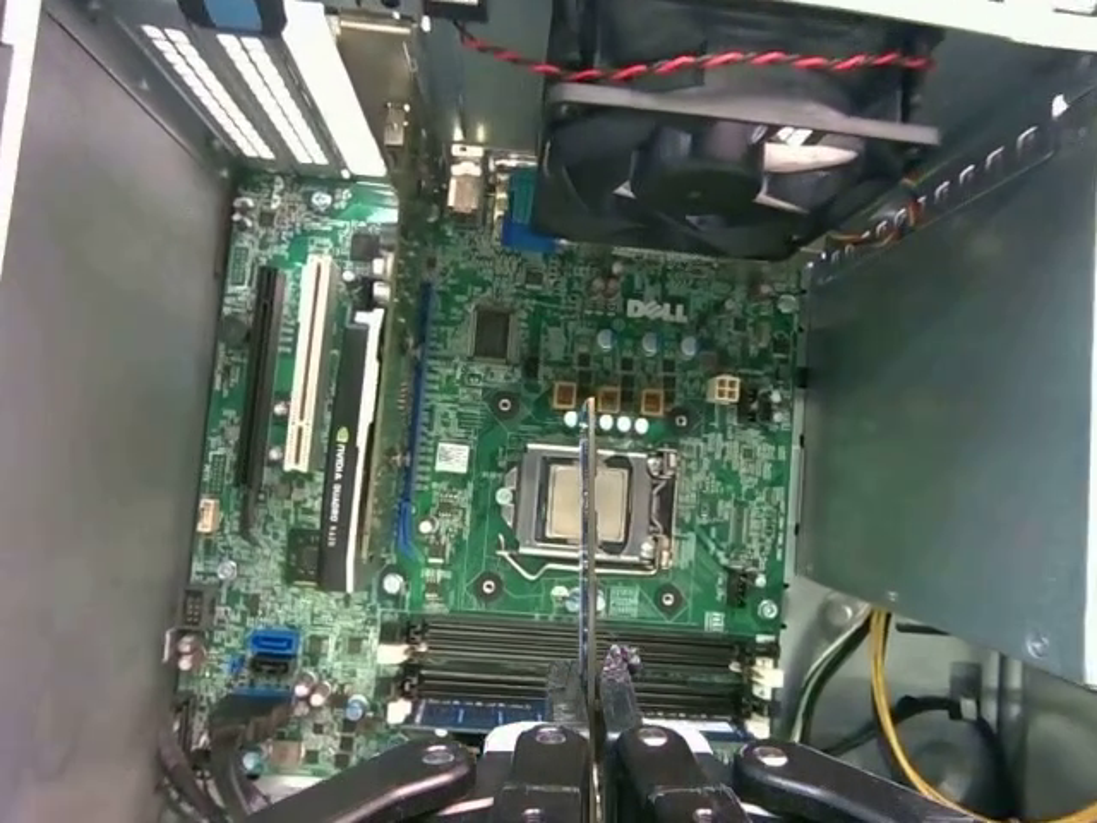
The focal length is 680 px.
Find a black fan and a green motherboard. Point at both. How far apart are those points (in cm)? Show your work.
Black fan: pixel (741, 162), depth ≈ 18.2 cm
Green motherboard: pixel (408, 367), depth ≈ 25.0 cm
Offset in the image plane ≈ 11.4 cm
Depth offset = 25.0 − 18.2 = 6.8 cm
Total distance = √(offset in the image plane² + depth offset²) = √(11.4² + 6.8²) = 13.3 cm
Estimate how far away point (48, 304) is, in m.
0.181
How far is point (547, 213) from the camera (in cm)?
22.1
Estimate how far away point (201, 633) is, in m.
0.265
